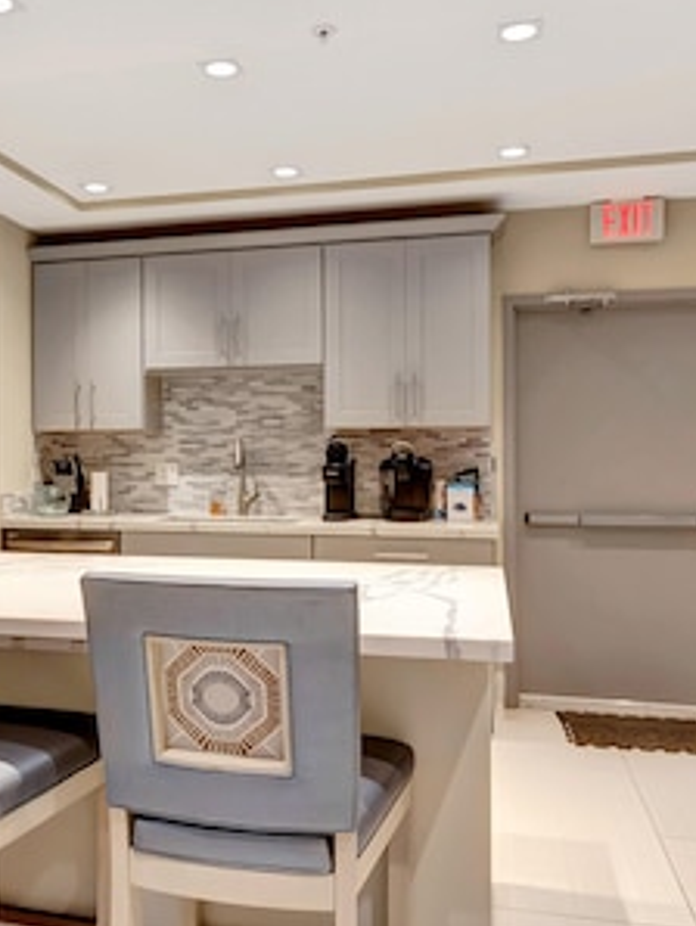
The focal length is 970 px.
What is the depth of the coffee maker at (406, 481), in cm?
474.2
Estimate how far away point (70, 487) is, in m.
5.215
